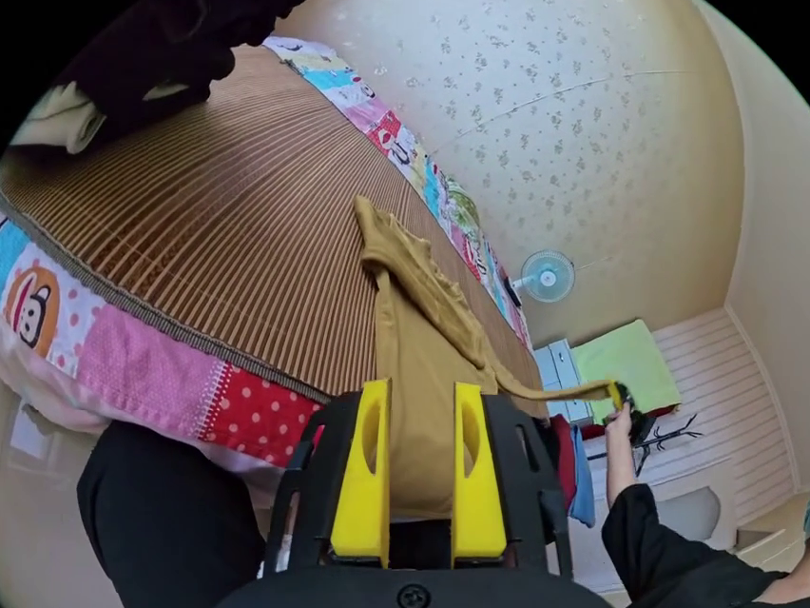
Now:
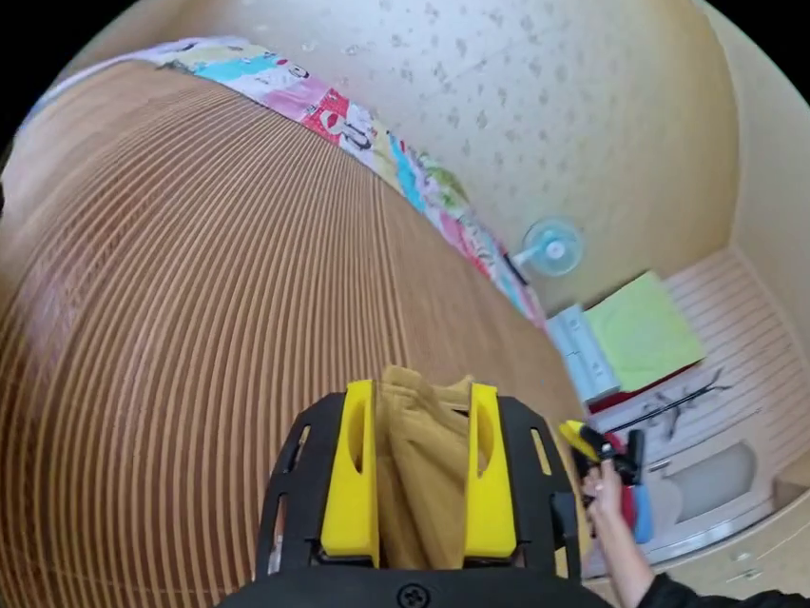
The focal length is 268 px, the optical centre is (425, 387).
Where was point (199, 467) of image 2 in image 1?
[304, 244]
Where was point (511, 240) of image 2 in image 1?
[512, 266]
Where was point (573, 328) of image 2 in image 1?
[559, 360]
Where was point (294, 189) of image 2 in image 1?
[359, 174]
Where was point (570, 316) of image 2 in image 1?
[558, 349]
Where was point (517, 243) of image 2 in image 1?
[517, 269]
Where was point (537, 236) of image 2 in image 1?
[535, 266]
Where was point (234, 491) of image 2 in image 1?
[314, 258]
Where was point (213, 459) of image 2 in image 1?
[310, 245]
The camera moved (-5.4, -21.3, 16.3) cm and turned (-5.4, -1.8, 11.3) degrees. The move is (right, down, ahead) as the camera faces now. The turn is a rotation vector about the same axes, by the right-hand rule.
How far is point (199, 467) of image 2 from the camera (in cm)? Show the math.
Match in image 1: (304, 244)
Lens distortion: too large to triangulate
Estimated depth ~ 11.0 cm
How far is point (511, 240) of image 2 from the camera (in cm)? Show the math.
Match in image 1: (512, 266)
Lens distortion: too large to triangulate
Estimated depth ~ 147.6 cm
